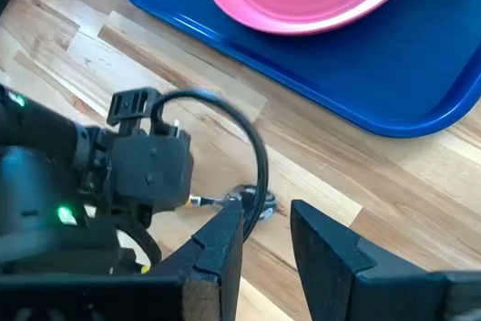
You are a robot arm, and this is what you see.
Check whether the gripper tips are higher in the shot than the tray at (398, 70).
No
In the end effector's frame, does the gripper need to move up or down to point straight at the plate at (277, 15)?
Up
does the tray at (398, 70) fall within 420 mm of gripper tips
Yes
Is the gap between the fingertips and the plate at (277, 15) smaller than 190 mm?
No
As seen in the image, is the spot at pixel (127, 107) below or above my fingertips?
Above
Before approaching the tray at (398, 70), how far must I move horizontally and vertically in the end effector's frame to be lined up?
Right by 145 mm, up by 38 mm
